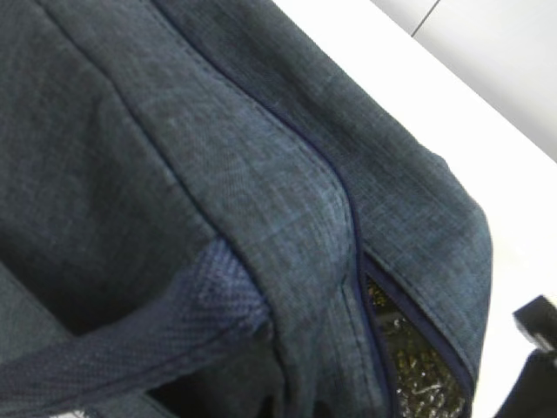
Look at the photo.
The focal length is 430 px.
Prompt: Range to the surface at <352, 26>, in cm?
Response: Roughly 40 cm.

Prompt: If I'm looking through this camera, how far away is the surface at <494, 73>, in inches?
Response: Roughly 18 in.

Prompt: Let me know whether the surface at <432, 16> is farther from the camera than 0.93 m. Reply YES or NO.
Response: NO.

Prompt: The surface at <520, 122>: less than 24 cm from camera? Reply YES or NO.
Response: NO.

